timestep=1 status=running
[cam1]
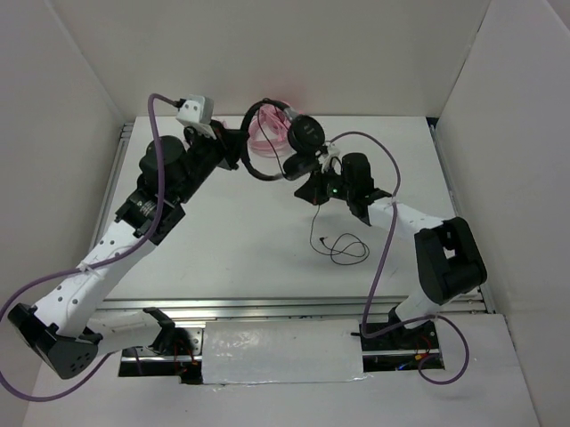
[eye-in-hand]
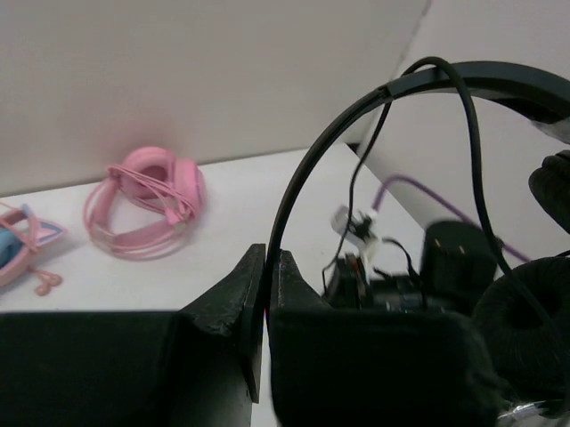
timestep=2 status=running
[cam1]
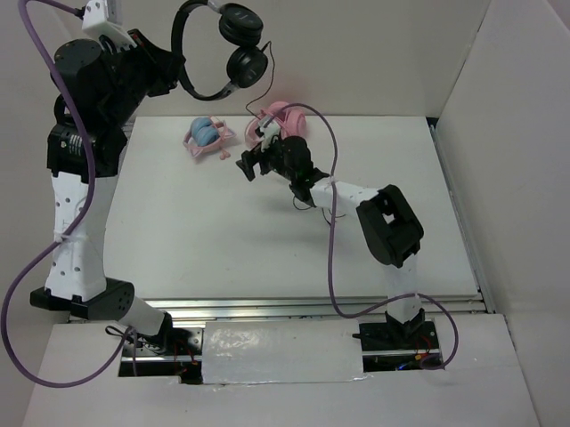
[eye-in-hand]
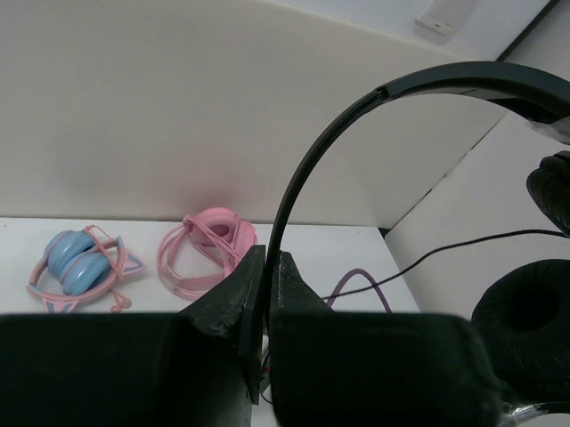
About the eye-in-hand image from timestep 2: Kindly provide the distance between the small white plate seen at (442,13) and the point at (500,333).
58.5 cm
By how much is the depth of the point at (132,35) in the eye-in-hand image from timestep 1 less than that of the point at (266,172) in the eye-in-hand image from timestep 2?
25.0 cm
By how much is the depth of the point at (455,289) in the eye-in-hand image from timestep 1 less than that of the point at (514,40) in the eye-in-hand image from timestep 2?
32.3 cm
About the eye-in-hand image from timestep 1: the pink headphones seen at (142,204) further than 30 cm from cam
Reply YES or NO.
YES
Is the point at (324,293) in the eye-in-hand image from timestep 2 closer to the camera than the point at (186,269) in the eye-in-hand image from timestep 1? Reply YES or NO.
NO
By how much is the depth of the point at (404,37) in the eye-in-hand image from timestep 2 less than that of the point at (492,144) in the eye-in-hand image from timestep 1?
11.9 cm
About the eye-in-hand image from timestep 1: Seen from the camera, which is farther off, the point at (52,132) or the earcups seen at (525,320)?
the point at (52,132)
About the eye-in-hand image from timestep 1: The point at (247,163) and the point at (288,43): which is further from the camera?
the point at (247,163)
